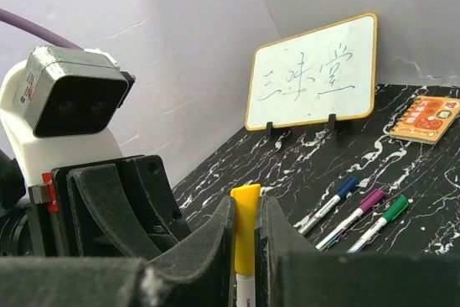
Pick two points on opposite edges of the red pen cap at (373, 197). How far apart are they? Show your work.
Real span ≈ 3.9 cm
Opposite edges: (361, 209), (382, 190)
Apparent span = √((382 − 361)² + (209 − 190)²) = 28 px
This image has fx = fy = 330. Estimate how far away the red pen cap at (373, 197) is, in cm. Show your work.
Depth = focal length × real span / apparent span = 330 × 3.9 / 28 = 46.0 cm
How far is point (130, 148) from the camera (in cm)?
73.1
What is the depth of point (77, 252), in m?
0.16
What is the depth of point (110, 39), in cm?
65.8
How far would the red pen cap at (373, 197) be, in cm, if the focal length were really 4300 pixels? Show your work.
Depth = focal length × real span / apparent span = 4300 × 3.9 / 28 = 598.9 cm
